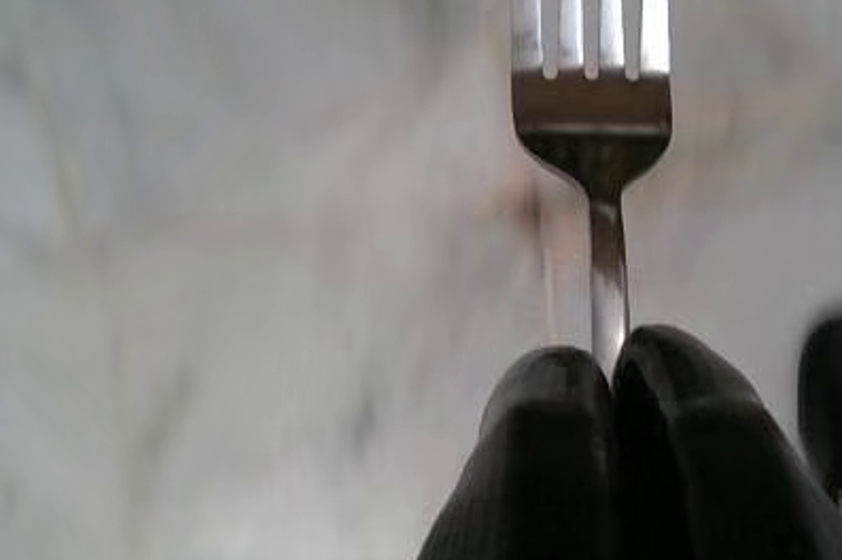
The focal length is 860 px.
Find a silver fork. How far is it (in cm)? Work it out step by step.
Location: (599, 130)
Edges: (512, 103), (671, 103)
Span in pixels = 671 - 512 = 159 px
Actual span ~ 2.4 cm
Depth = focal length * actual span / span in pixels = 860 * 2.4 / 159 = 13.0 cm
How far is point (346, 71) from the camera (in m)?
0.67
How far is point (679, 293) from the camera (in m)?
0.65
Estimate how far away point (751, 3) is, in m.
0.63
